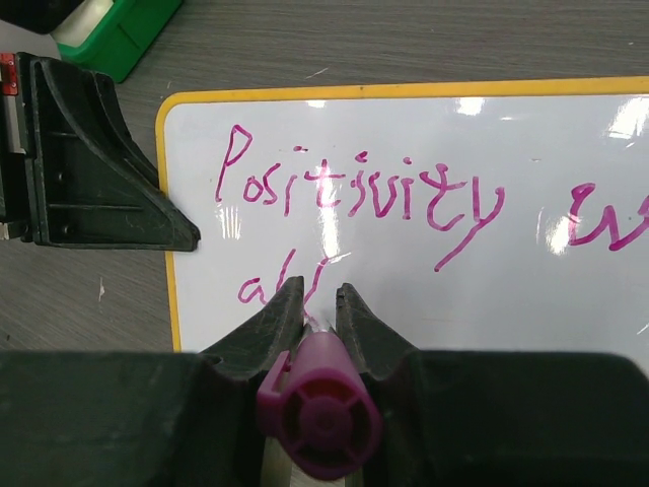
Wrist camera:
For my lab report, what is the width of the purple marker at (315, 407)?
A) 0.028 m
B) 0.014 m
B)
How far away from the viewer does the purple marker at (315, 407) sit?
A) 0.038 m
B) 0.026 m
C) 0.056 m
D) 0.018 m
C)
